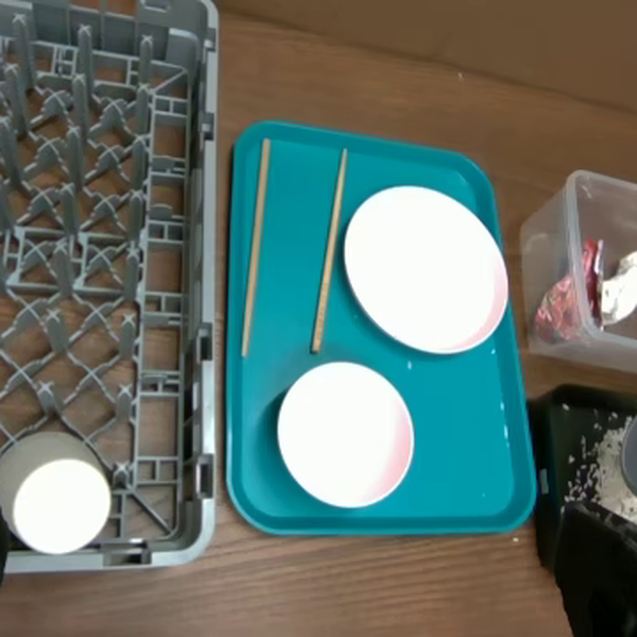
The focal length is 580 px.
Prompt: from the fingertips, is the round pale pink plate at x=345, y=432 under 0.3 metres away
Response: Nope.

